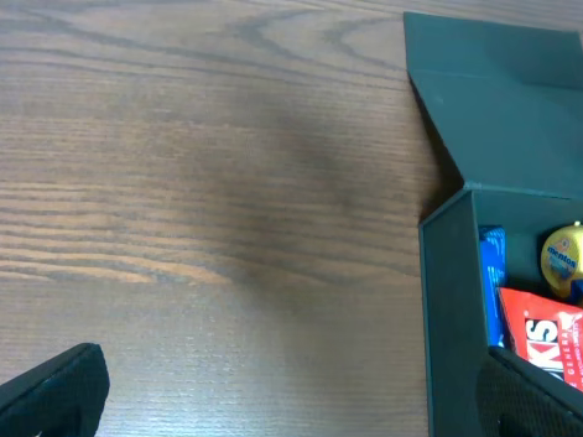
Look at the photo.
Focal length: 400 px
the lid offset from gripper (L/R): Right by 20.7 centimeters.
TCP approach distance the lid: 25.5 centimeters.
